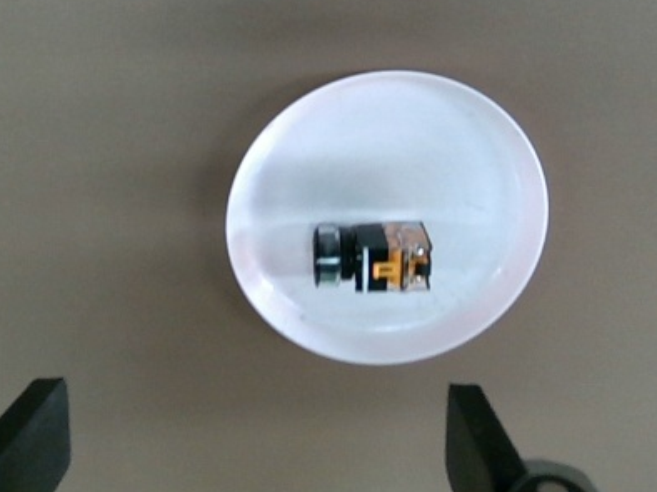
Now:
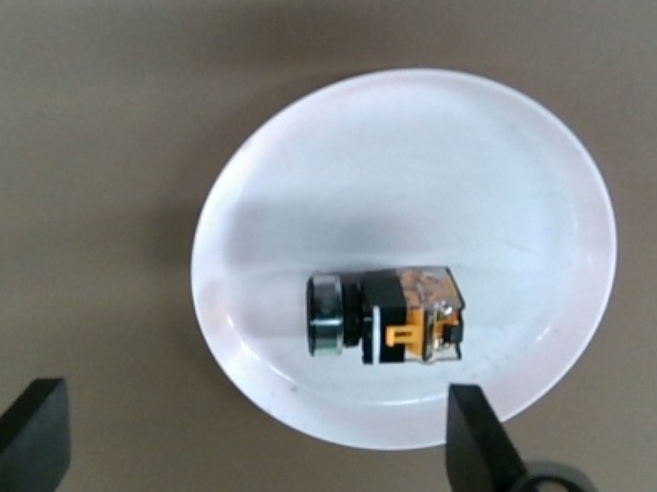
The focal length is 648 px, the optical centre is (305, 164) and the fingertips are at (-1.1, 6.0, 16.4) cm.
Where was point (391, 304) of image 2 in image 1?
[376, 246]
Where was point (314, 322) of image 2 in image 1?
[319, 261]
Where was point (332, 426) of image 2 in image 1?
[333, 345]
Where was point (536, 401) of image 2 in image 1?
[487, 327]
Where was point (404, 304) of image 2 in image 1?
[386, 246]
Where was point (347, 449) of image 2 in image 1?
[345, 364]
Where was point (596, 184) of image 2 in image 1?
[533, 160]
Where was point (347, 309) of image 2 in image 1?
[344, 250]
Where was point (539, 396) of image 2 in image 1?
[490, 323]
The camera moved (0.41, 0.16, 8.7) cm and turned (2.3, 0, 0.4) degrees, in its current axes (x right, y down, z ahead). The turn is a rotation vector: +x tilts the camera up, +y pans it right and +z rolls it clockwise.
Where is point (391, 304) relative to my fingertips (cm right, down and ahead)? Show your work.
Match in image 1: (376, 246)
Lens distortion: small
Without the rotation = (376, 246) rotated by (-2.3, 0, -0.4) degrees = (377, 272)
Parallax in y = 272 - 304 = -32 px
Pixels from centre = 272 - 164 = 108 px
Depth = (focal length * move down - pixels from centre * move ahead) / parallax = (648 * 0.16 - 108 * 8.7) / (-32) = (103.68 - 939.6) / (-32) = -835.92 / (-32) = 26.1 cm
Right of the camera = (x - centre x) * depth / focal length = (391 - 305) * 26.1 / 648 = 3.5 cm
Down from the camera = (y - centre y) * depth / focal length = (304 - 164) * 26.1 / 648 = 5.6 cm
From the fingertips = (right, down, depth) - fingertips = (3.5, 5.6, 26.1) - (-1.1, 6.0, 16.4) = (4.6, -0.4, 9.7) cm
Between the fingers? no
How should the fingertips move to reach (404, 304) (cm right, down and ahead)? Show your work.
Match in image 1: (386, 246)
Lens distortion: small
Without the rotation = (386, 246) rotated by (-2.3, 0, -0.4) degrees = (387, 272)
Parallax in y = 272 - 304 = -32 px
Pixels from centre = 272 - 164 = 108 px
Depth = (focal length * move down - pixels from centre * move ahead) / parallax = (648 * 0.16 - 108 * 8.7) / (-32) = (103.68 - 939.6) / (-32) = -835.92 / (-32) = 26.1 cm
Right of the camera = (x - centre x) * depth / focal length = (404 - 305) * 26.1 / 648 = 4.0 cm
Down from the camera = (y - centre y) * depth / focal length = (304 - 164) * 26.1 / 648 = 5.6 cm
From the fingertips = (right, down, depth) - fingertips = (4.0, 5.6, 26.1) - (-1.1, 6.0, 16.4) = (5.1, -0.4, 9.7) cm
Between the fingers? no
